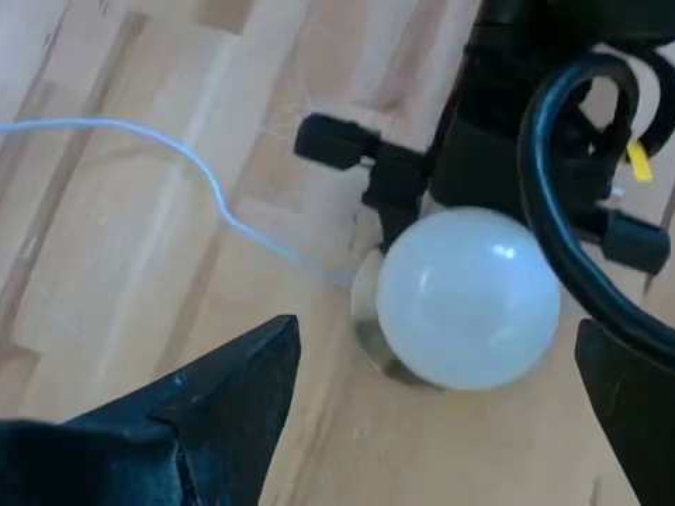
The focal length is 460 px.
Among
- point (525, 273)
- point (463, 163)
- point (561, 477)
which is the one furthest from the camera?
point (561, 477)

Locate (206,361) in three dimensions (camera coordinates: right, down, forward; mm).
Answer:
(-23, 19, 81)

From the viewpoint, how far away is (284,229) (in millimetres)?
290

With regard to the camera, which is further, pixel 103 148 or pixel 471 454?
pixel 103 148

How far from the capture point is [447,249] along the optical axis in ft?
0.488

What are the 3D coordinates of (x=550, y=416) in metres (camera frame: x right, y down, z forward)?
(0.121, 0.094, 0.247)

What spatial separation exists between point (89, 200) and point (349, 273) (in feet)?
0.571

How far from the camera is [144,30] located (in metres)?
0.326

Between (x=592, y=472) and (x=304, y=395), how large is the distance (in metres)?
0.169

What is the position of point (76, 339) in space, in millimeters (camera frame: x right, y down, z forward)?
(-157, 53, 291)

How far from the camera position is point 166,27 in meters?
0.325

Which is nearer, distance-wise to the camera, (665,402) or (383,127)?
(665,402)

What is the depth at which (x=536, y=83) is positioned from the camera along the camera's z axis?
6.49 inches

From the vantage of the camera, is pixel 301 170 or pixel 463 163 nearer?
pixel 463 163

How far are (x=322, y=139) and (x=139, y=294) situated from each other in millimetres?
166

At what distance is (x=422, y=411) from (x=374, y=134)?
15.8 centimetres

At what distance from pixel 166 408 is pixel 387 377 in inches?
8.32

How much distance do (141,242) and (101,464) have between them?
10.53 inches

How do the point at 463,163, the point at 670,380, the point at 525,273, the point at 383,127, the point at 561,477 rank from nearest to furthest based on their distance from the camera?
1. the point at 670,380
2. the point at 525,273
3. the point at 463,163
4. the point at 561,477
5. the point at 383,127

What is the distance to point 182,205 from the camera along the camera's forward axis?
300 millimetres

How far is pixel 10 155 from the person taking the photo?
1.045 ft

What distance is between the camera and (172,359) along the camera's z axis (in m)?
0.281

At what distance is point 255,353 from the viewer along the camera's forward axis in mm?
84
